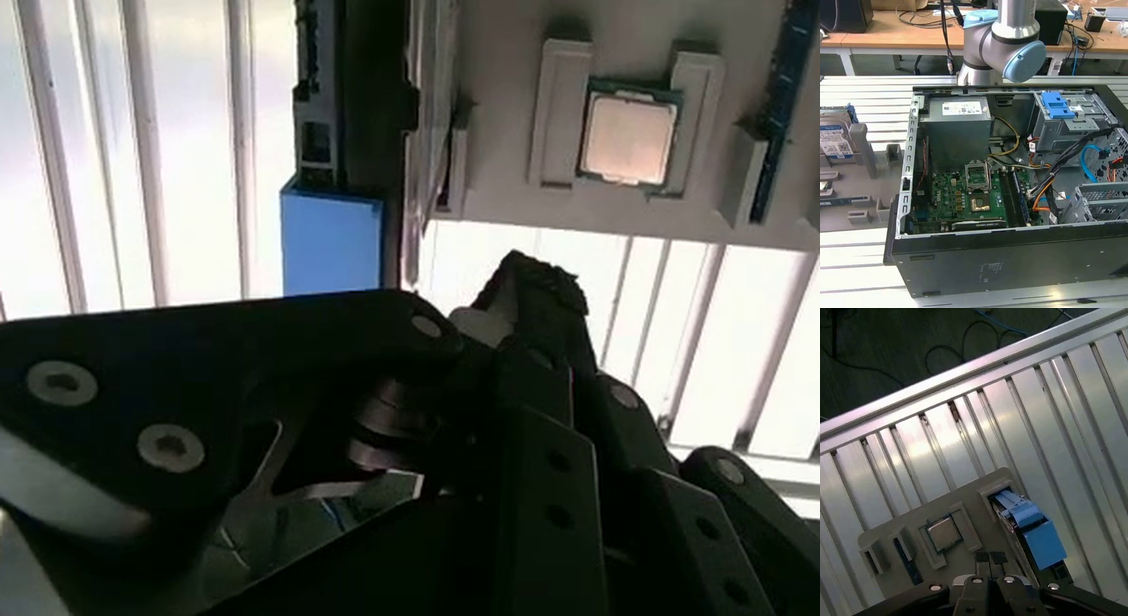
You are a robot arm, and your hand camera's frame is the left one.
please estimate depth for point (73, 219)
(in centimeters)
Its depth is about 34.5 cm.
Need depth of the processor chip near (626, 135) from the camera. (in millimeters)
Looks like 280 mm.
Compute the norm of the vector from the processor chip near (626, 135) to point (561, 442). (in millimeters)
My estimate is 212 mm.
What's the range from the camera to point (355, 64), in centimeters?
Roughly 14.5 cm from the viewpoint.
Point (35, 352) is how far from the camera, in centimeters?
The camera is 7.8 cm from point (35, 352).
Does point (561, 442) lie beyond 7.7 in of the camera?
nope
